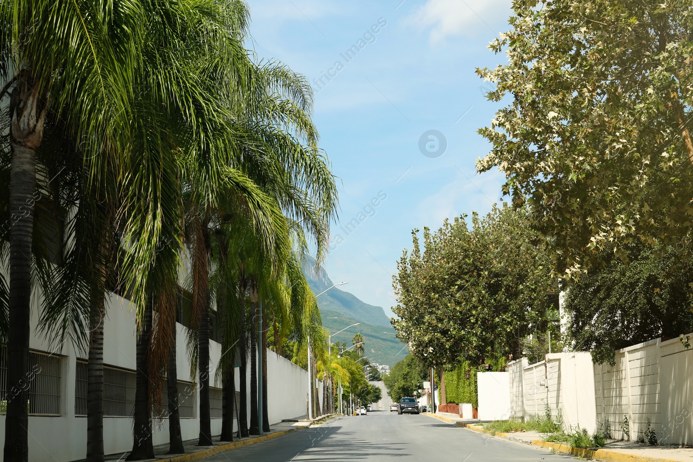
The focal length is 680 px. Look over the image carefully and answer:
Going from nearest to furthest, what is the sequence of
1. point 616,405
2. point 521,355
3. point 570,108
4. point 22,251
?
point 22,251
point 570,108
point 616,405
point 521,355

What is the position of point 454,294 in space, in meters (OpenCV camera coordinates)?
(5.02, 2.94, 31.81)

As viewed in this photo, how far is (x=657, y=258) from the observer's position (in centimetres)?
1482

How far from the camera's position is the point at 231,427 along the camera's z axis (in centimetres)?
2302

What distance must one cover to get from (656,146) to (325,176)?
8373 mm

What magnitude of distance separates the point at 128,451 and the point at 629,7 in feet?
52.8

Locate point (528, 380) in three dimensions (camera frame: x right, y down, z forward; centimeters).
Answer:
(706, 582, 2658)

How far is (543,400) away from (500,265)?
8.63 metres

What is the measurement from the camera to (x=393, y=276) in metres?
38.7

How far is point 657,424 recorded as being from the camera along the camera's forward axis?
48.8 feet

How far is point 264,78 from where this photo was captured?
17703 mm

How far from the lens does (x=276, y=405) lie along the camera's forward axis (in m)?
48.3

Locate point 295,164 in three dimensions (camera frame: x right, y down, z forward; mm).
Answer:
(-1331, -1733, 17891)

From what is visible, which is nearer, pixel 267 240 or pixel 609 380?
pixel 267 240

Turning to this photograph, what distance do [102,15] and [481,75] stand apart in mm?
7068

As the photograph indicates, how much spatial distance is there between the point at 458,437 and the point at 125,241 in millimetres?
17581

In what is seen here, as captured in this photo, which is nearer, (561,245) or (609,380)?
(561,245)

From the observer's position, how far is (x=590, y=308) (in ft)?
57.1

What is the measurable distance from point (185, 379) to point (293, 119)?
12.1 metres

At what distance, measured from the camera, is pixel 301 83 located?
1970 centimetres

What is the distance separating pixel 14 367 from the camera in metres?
9.23

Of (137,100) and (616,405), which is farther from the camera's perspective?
(616,405)

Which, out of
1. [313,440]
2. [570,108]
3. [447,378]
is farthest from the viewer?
[447,378]
